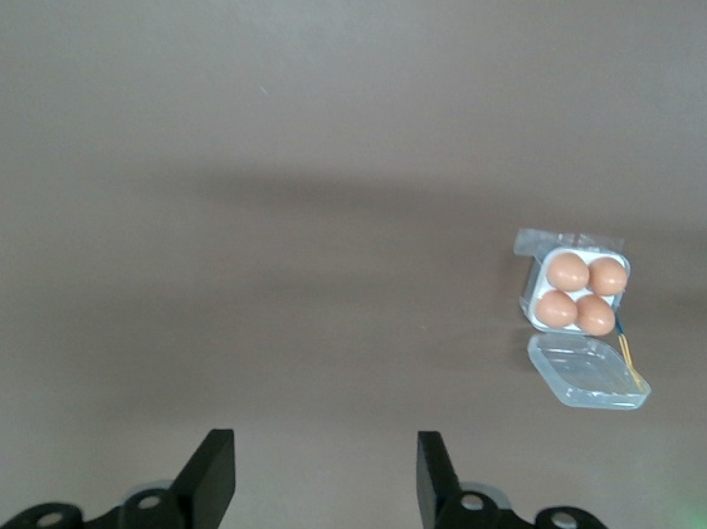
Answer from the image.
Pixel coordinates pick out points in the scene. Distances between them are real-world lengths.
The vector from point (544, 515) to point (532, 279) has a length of 48 cm.
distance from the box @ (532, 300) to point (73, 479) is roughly 59 cm
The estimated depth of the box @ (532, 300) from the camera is 54 cm.
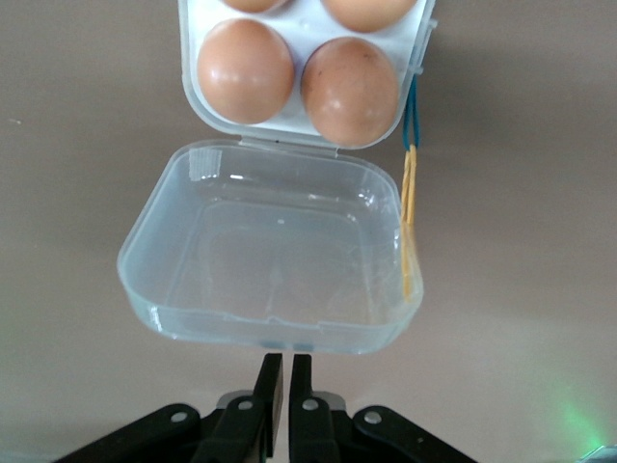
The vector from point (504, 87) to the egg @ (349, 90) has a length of 11 cm.
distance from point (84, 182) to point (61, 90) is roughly 6 cm
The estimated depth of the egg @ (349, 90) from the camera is 15 cm.
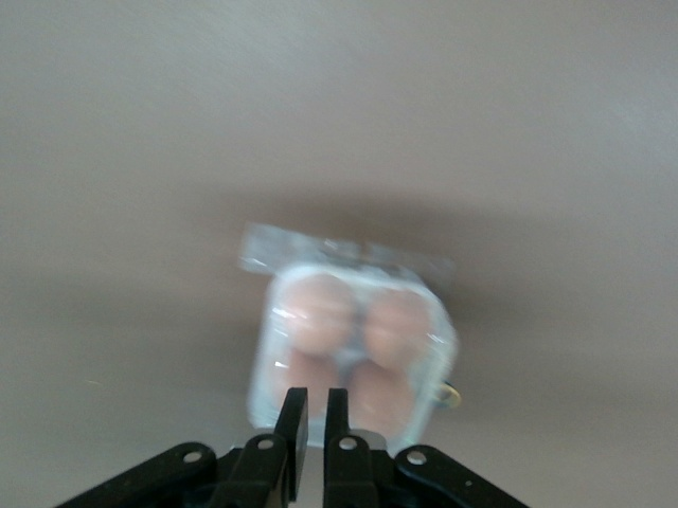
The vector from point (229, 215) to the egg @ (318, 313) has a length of 8 cm.
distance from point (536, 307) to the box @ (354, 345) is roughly 13 cm
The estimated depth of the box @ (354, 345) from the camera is 25 cm.
